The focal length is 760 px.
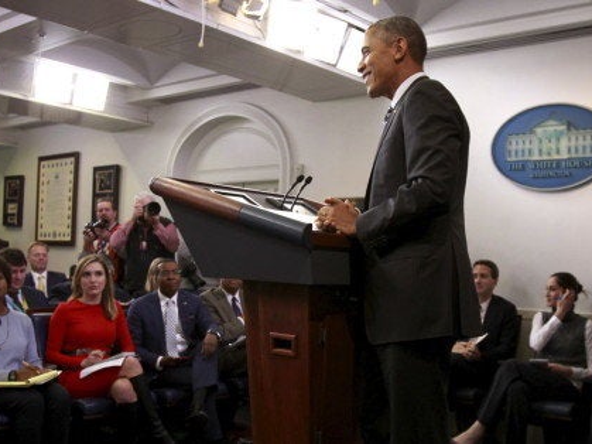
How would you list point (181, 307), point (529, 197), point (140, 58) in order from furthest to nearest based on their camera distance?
point (140, 58) → point (529, 197) → point (181, 307)

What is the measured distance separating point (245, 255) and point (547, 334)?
3512 millimetres

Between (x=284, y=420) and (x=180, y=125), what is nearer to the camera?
(x=284, y=420)

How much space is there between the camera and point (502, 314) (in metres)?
4.84

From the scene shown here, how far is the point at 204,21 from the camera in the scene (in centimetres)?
452

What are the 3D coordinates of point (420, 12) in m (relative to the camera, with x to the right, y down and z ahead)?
(0.88, -1.49, 5.48)

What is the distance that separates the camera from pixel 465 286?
1.57 metres

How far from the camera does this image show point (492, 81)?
5470 mm

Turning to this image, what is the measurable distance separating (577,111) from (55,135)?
604 cm

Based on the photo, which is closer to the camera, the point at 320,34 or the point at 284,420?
the point at 284,420

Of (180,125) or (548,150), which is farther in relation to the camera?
(180,125)

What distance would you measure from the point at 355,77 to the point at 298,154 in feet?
3.63

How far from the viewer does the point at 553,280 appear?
15.8 feet

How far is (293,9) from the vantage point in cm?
497

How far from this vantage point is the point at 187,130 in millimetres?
7433

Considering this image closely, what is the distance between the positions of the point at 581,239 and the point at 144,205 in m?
3.02

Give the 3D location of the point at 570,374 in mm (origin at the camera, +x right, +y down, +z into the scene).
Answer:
(1544, 858, 4412)

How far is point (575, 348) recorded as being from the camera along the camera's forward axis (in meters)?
4.61

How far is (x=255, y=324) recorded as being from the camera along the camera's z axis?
1.65 m

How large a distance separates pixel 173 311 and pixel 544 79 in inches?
116

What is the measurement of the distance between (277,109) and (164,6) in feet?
8.24

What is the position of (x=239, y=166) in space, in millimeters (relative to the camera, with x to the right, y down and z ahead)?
(-539, -532, 7222)

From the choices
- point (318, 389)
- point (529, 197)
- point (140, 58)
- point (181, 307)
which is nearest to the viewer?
point (318, 389)
